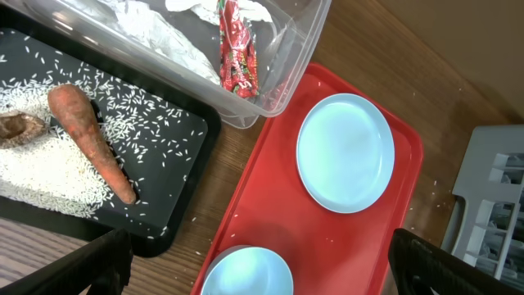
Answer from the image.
Forward gap along the gripper's axis between gripper tips and the red strawberry-print wrapper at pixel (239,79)?
(1) 0.292 m (2) 0.162 m
(1) 0.292 m
Estimate how much forward motion is left before the fingertips draw even with the black tray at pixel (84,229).
(1) 0.062 m (2) 0.153 m (3) 0.098 m (4) 0.240 m
(2) 0.153 m
Measured only along the gripper's pointing direction, how far away from the fingertips is the carrot at pixel (70,105)?
(1) 0.089 m (2) 0.412 m (3) 0.041 m (4) 0.191 m
(4) 0.191 m
Looking at the image, how far left or right of the fingertips is the black tray?
(1) 0.198 m to the right (2) 0.198 m to the left
(2) 0.198 m to the left
